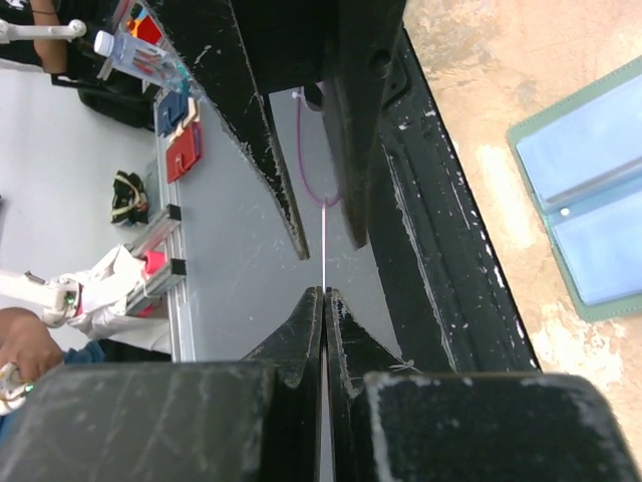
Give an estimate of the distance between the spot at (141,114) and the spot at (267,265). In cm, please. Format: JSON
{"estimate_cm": 246.9}
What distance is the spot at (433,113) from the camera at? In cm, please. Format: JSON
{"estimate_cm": 37.3}
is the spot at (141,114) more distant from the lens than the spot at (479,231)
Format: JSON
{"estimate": true}
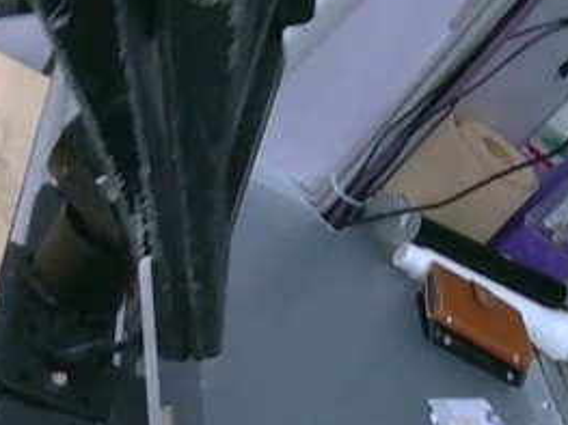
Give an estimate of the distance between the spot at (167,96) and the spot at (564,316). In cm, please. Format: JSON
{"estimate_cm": 80.8}
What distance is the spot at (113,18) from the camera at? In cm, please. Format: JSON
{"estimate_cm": 14.8}
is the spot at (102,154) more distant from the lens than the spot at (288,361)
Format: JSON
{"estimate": false}
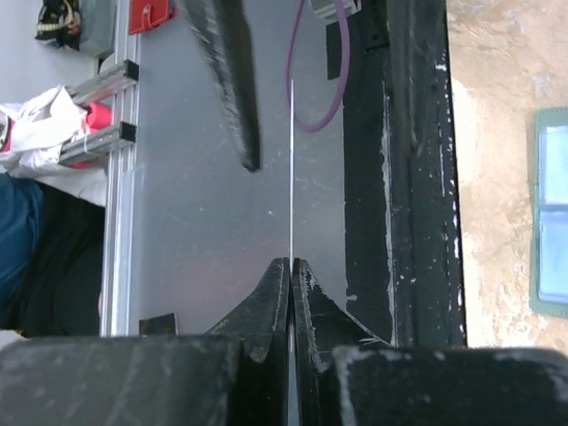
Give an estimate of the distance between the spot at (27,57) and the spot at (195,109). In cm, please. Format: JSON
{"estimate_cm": 207.1}
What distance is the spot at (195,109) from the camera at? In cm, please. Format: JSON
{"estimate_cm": 59.2}
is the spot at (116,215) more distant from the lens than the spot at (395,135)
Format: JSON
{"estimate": true}
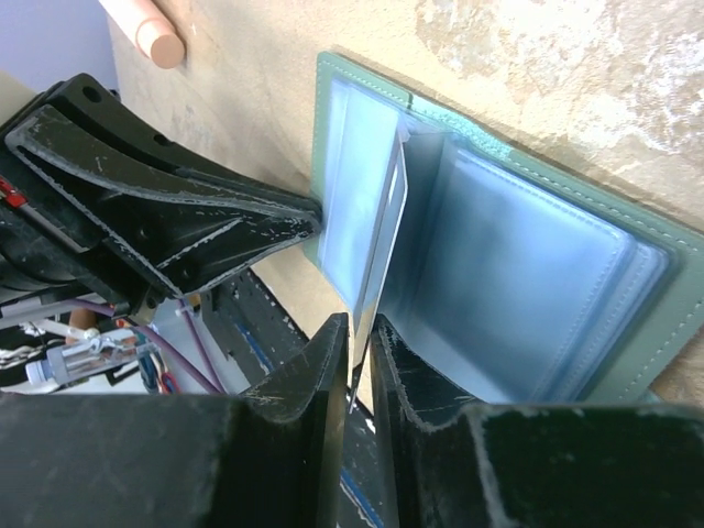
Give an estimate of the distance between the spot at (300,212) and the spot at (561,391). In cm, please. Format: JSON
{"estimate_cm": 12.9}
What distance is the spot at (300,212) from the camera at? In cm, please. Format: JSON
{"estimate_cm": 19.9}
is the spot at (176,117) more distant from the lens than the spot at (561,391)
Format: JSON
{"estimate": true}
